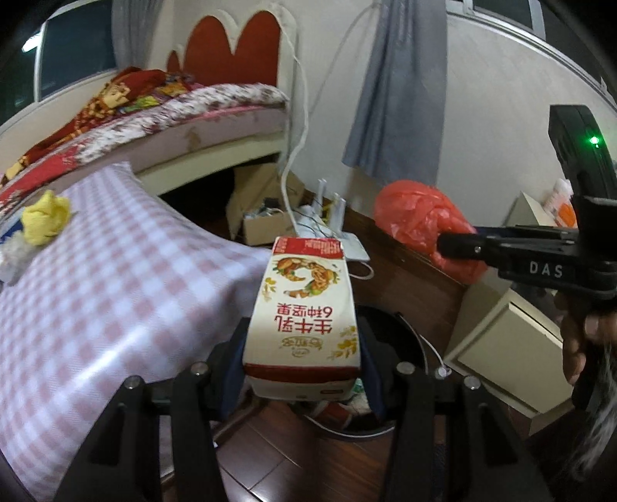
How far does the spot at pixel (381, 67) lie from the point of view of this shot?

Somewhere near 45 centimeters.

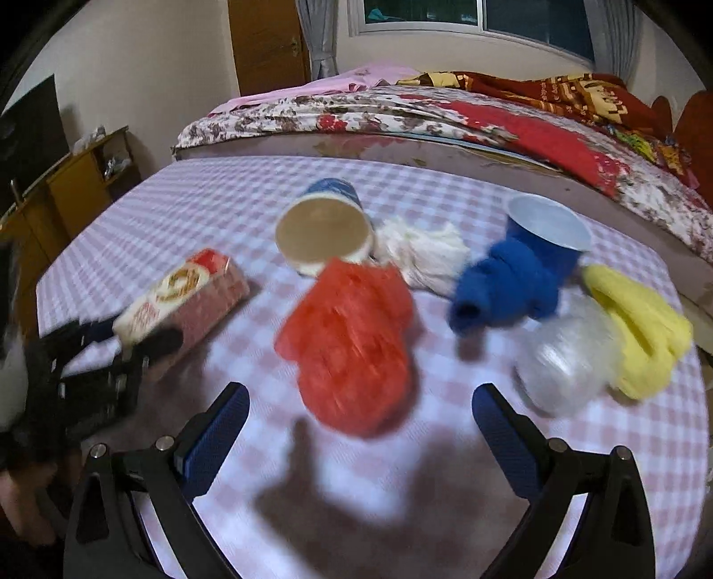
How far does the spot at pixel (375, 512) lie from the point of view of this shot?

Somewhere near 11 centimeters.

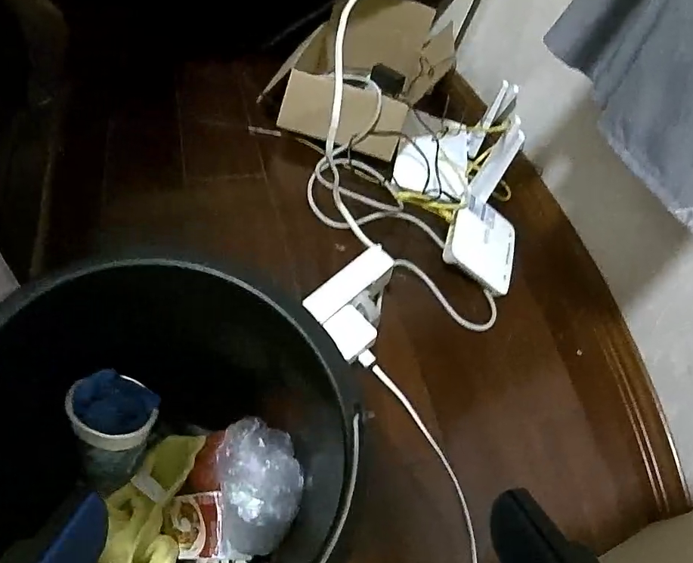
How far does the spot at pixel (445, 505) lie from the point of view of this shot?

Somewhere near 46 centimeters.

